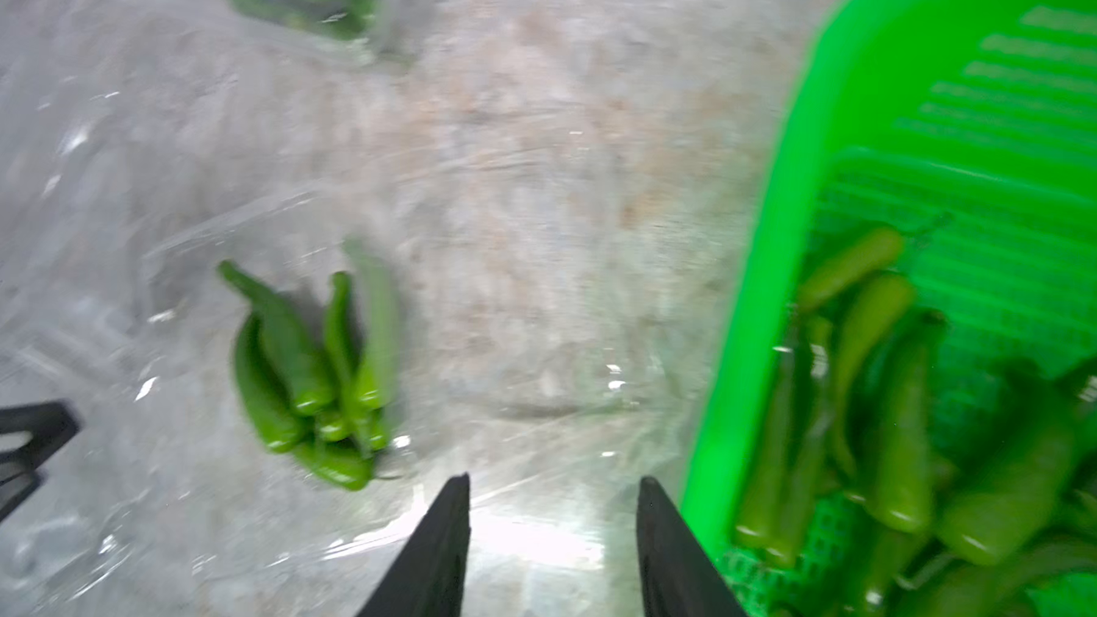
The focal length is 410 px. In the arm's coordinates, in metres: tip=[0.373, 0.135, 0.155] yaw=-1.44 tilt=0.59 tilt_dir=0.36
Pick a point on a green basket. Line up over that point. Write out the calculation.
Green basket: at (982, 103)
Going straight down, the gripper lands at: (603, 386)
Error right in the picture ≈ 0.169 m
Error up in the picture ≈ 0.125 m
Picture right, in the arm's axes = (cos(yaw), sin(yaw)) = (cos(-1.44), sin(-1.44)) = (0.130, -0.991)
Picture up, in the arm's axes = (-sin(yaw), cos(yaw)) = (0.991, 0.130)
Move = error right × picture right + error up × picture up = 0.169 × (0.130, -0.991) + 0.125 × (0.991, 0.130) = (0.146, -0.151) m
New position = tip + move = (0.373, 0.135) + (0.146, -0.151) = (0.519, -0.016) m
Distance to move = √(0.146² + (-0.151)²) = 0.210 m
Lined up to begin with (within 0.02 m)? 0.210 ≥ 0.02, so no
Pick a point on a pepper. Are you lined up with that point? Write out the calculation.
Pepper: at (298, 363)
Going straight down, the gripper lands at: (603, 386)
Error right in the picture ≈ -0.175 m
Error up in the picture ≈ 0.012 m
Picture right, in the arm's axes = (cos(yaw), sin(yaw)) = (cos(-1.44), sin(-1.44)) = (0.130, -0.991)
Picture up, in the arm's axes = (-sin(yaw), cos(yaw)) = (0.991, 0.130)
Move = error right × picture right + error up × picture up = -0.175 × (0.130, -0.991) + 0.012 × (0.991, 0.130) = (-0.011, 0.175) m
New position = tip + move = (0.373, 0.135) + (-0.011, 0.175) = (0.362, 0.310) m
Distance to move = √((-0.011)² + 0.175²) = 0.175 m
Lined up (within 0.02 m)? 0.175 ≥ 0.02, so no
